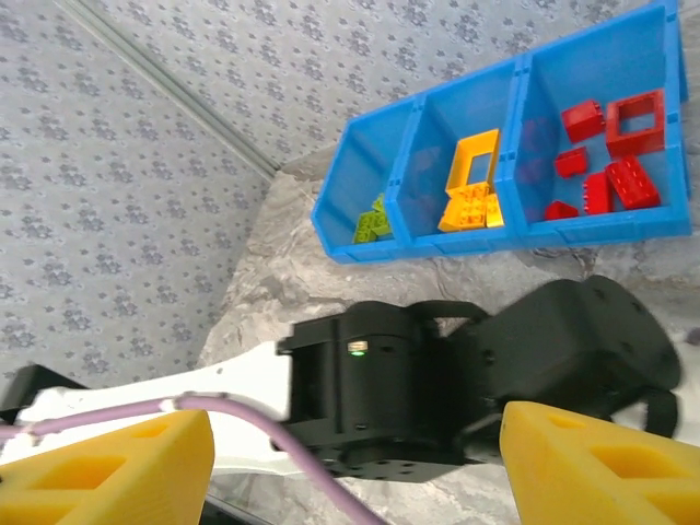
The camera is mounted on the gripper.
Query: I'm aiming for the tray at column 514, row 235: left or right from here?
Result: right
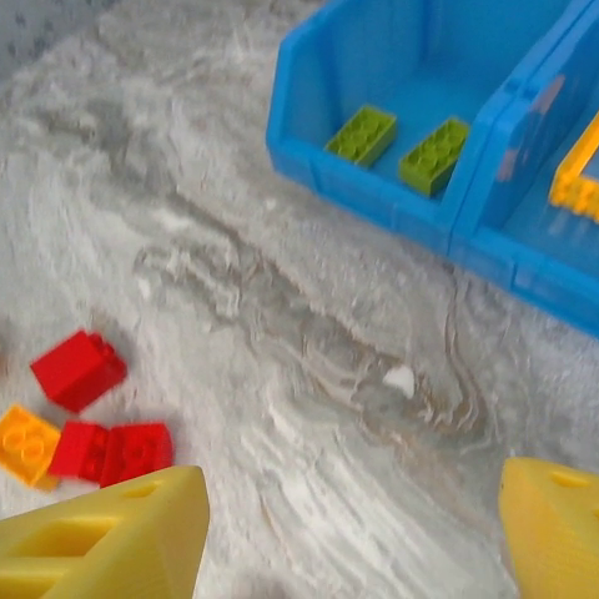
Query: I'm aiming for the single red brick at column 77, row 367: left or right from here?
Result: left
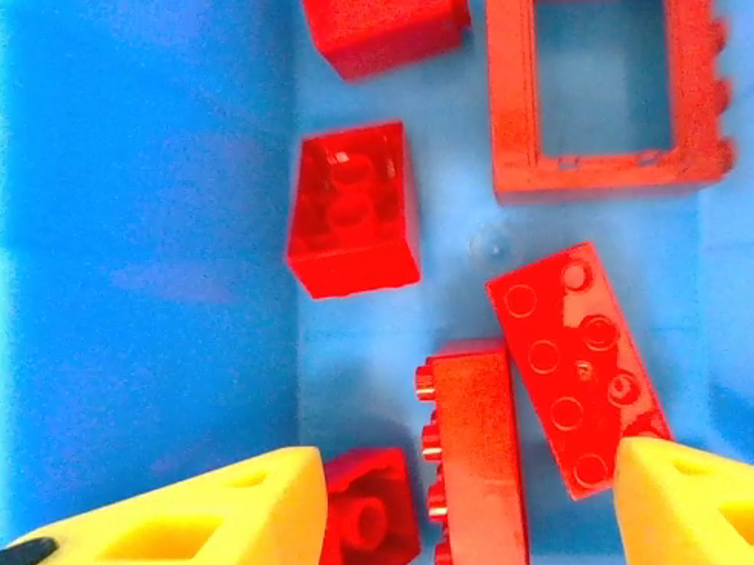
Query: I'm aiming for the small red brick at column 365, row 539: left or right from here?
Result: left
